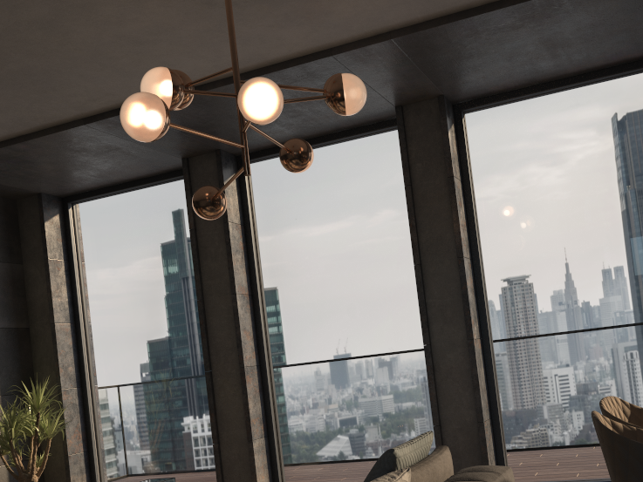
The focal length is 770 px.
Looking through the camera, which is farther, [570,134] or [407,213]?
[407,213]

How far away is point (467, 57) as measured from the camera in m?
5.11

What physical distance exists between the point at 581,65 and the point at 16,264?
5164mm

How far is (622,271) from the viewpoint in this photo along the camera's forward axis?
5.38 meters

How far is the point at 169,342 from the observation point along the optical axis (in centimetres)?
691

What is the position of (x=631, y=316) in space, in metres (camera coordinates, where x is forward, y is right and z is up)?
(5.32, 2.19, -0.53)

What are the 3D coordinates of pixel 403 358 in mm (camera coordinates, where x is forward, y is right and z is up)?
(5985, 645, -924)

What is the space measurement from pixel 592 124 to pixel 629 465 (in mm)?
3449

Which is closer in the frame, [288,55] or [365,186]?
[288,55]

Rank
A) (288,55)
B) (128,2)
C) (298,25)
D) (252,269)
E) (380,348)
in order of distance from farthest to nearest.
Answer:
(252,269), (380,348), (288,55), (298,25), (128,2)

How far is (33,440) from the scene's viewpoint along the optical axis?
21.7ft

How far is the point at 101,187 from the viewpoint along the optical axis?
7.33 m

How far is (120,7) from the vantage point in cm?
412

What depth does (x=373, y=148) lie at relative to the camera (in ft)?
20.6

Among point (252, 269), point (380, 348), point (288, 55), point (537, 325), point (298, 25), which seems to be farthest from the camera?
point (252, 269)

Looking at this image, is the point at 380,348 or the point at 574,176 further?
the point at 380,348

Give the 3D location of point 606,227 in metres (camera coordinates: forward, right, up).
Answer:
(5.46, 2.04, 0.10)

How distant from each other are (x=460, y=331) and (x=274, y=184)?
6.87 ft

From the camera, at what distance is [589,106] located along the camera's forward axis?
5604mm

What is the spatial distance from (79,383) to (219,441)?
1.71 meters

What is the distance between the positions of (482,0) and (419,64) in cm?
77

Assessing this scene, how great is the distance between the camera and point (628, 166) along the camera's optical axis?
5.44 metres

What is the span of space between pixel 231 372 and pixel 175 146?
187cm
